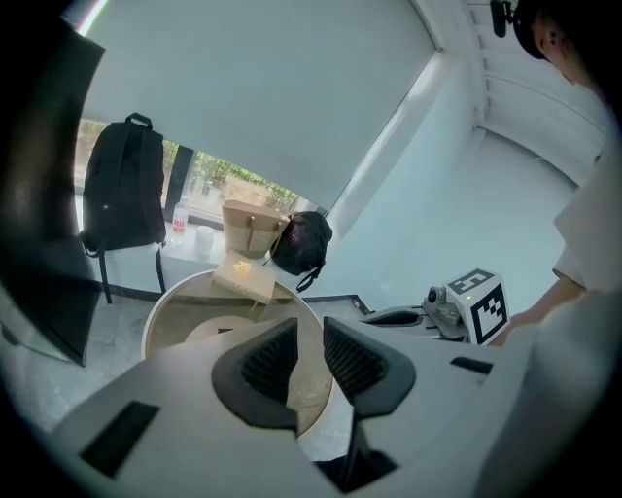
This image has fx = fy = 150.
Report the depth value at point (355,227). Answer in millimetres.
Looks like 1004 mm.
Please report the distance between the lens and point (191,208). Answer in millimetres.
Roughly 810 mm from the viewpoint.
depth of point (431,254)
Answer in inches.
I'd estimate 43.3 in.
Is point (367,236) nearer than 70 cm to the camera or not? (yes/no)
No
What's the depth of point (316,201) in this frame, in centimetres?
Close to 101.2 cm.
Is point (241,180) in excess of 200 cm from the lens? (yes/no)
No
